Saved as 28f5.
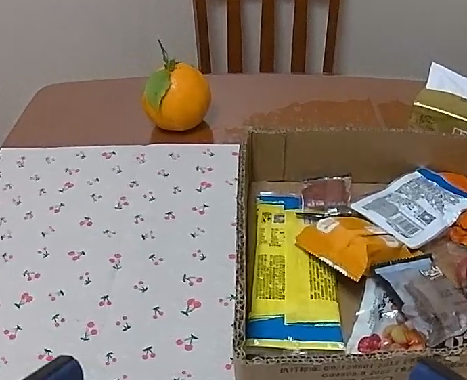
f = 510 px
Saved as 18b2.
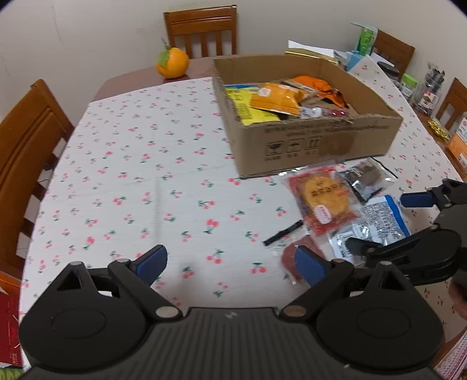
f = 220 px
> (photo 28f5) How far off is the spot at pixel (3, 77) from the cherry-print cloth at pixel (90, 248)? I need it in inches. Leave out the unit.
47
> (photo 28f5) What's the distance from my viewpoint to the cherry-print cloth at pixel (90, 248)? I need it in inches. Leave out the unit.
18
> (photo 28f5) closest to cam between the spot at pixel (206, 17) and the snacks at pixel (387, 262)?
snacks at pixel (387, 262)
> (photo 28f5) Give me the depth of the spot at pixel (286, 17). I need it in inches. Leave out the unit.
49
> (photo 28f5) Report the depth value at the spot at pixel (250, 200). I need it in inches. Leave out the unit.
19
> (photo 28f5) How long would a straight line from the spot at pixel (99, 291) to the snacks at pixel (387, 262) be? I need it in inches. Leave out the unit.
9
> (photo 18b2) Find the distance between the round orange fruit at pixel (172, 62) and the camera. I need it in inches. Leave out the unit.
16
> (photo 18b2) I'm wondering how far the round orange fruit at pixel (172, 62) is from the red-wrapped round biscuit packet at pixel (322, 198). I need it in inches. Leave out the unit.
17
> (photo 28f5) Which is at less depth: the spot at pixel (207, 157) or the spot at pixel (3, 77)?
spot at pixel (207, 157)
